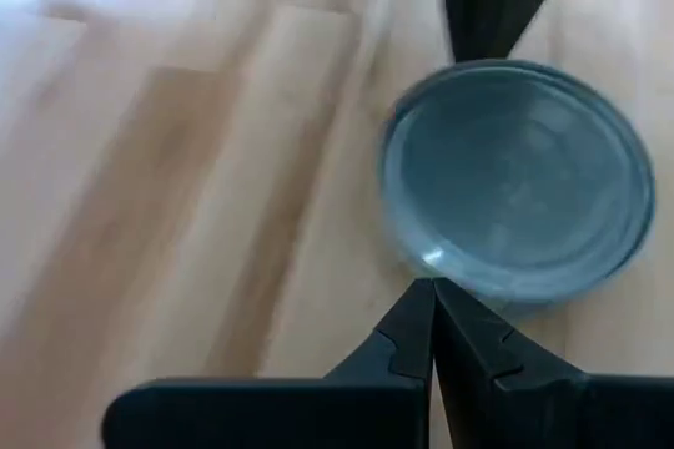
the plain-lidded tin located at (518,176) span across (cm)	8
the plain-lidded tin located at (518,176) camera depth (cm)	13
